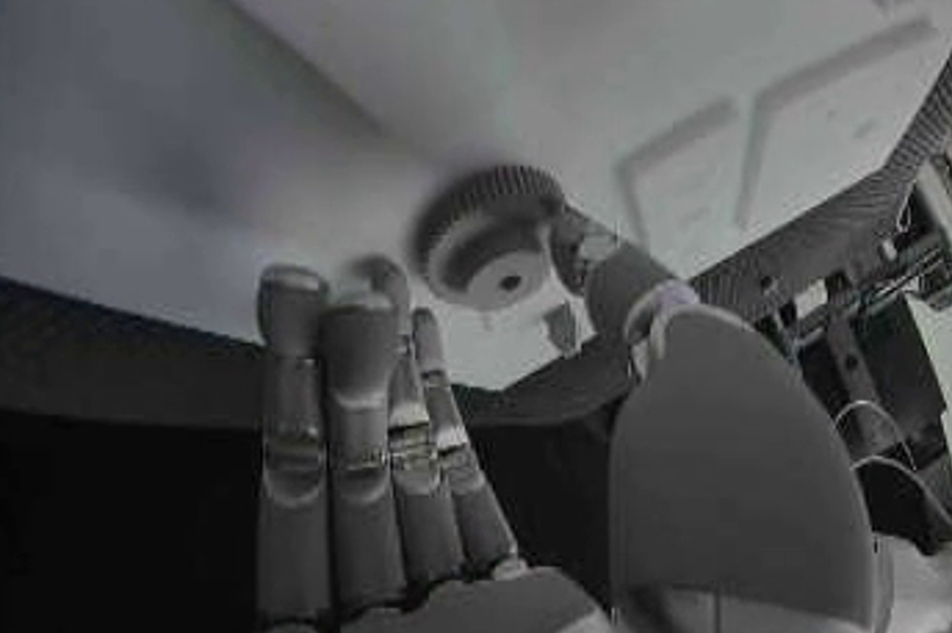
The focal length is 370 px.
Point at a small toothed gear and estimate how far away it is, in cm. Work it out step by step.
Pixel: (482, 247)
Edges: (470, 309), (501, 166)
Size in pixels = √((501 - 470)² + (309 - 166)²) = 146 px
Real size ≈ 5.1 cm
Depth = focal length · real size / size in pixels = 370 · 5.1 / 146 = 12.9 cm
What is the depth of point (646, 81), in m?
0.103
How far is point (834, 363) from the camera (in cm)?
88.0
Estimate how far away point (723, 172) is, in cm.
15.3
